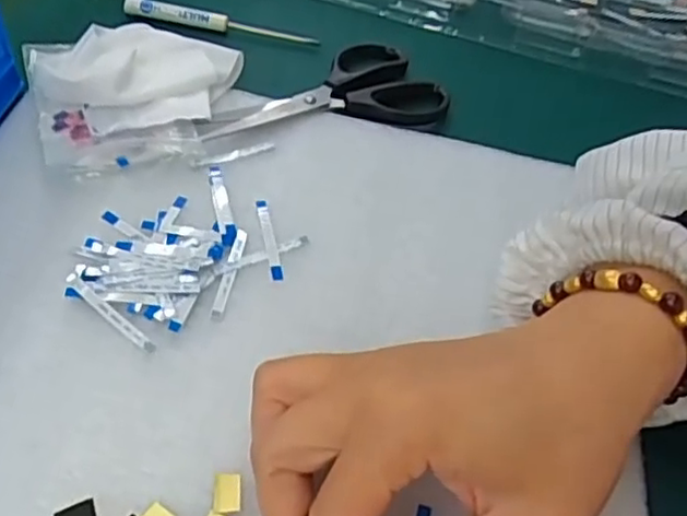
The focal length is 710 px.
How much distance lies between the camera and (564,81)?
1.556 ft

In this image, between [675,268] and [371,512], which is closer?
[371,512]

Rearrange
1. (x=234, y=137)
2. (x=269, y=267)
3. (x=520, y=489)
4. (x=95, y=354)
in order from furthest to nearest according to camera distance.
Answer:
1. (x=234, y=137)
2. (x=269, y=267)
3. (x=95, y=354)
4. (x=520, y=489)

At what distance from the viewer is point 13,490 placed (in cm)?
25.2

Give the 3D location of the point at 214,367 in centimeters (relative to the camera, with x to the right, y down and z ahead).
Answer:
(-5.5, 4.7, 29.9)

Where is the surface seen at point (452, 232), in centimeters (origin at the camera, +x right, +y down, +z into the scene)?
(5.4, -1.3, 36.8)

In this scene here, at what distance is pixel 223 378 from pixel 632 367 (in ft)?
0.507

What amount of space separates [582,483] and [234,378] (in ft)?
0.452

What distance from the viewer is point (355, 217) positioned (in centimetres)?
36.5

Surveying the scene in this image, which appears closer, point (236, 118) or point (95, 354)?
point (95, 354)

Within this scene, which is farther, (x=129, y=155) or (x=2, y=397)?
(x=129, y=155)

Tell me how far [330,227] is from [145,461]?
5.74 inches

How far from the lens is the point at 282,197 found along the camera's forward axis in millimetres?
363

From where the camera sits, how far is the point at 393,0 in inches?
19.84

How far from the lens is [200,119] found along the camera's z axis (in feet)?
1.241

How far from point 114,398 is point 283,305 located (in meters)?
0.085

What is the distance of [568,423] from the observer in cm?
23.1

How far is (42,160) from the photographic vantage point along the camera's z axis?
35.0 centimetres

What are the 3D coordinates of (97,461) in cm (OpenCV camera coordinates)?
(-9.4, 7.8, 26.5)

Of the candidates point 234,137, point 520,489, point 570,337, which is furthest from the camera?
point 234,137

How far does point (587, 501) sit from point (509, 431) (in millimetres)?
34

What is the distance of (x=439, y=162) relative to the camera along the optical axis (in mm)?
403

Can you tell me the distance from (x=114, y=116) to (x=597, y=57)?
1.058ft
